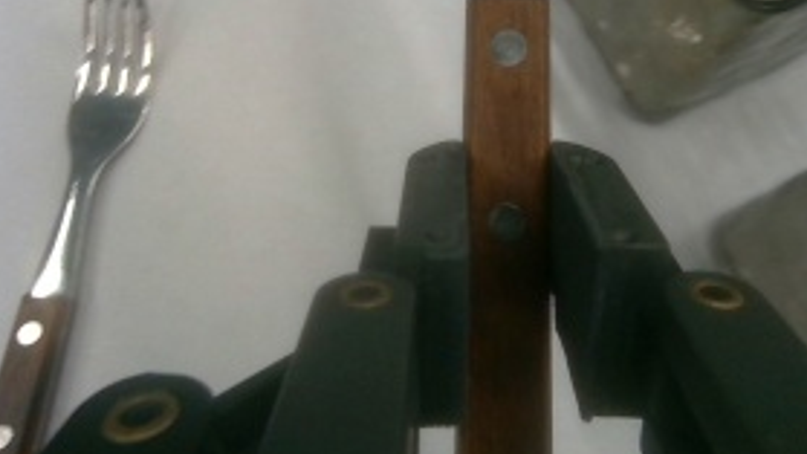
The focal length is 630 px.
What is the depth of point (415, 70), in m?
0.214
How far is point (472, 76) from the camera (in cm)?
8.5
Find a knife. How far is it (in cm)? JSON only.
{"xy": [504, 93], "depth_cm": 8.5}
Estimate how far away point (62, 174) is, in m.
0.197
